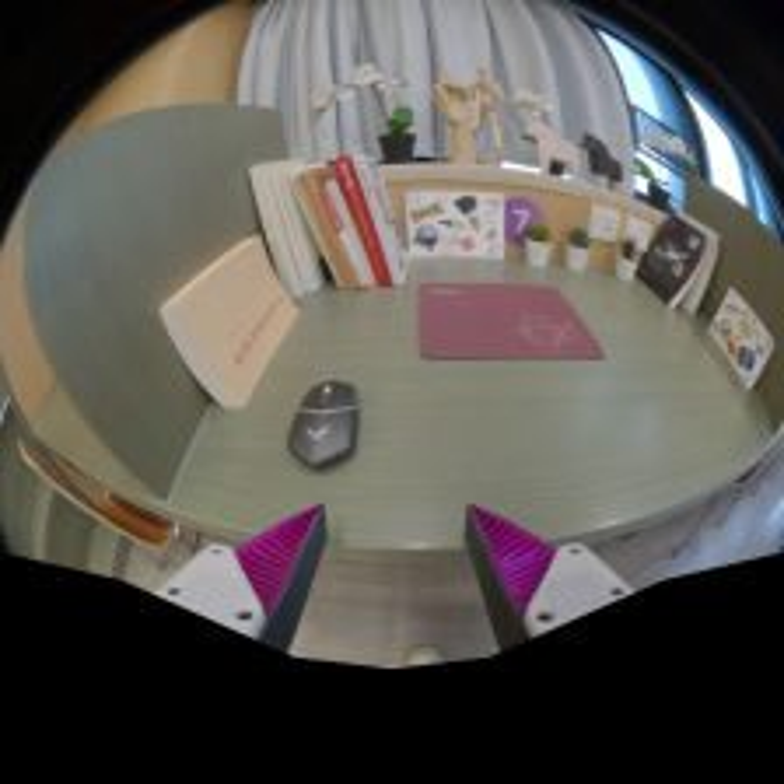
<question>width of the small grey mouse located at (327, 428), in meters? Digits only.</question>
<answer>0.06</answer>
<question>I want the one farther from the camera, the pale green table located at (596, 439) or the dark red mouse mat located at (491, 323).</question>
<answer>dark red mouse mat</answer>
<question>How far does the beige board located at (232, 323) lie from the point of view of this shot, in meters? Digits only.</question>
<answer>0.34</answer>
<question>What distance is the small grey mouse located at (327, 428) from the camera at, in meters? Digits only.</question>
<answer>0.27</answer>
